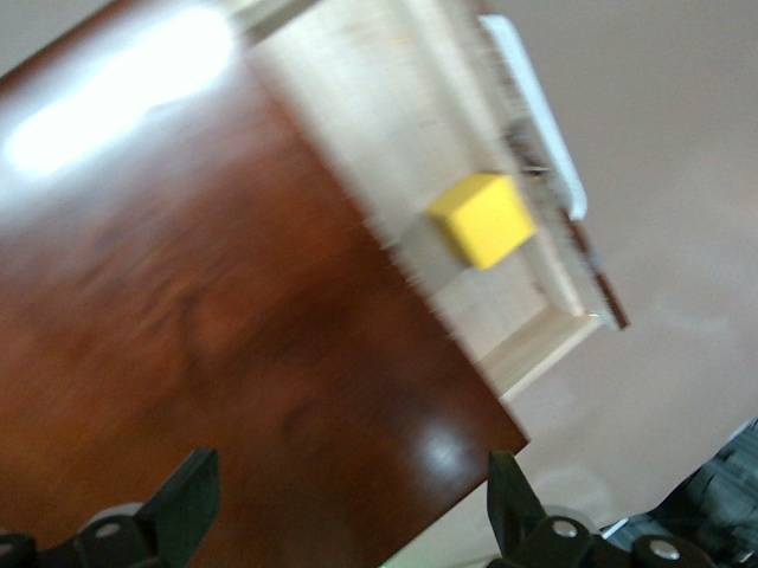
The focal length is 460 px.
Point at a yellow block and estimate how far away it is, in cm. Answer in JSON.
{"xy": [482, 218], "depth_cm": 32.6}
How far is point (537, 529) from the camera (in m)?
0.105
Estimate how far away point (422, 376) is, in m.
0.284
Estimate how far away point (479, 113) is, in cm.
30.4
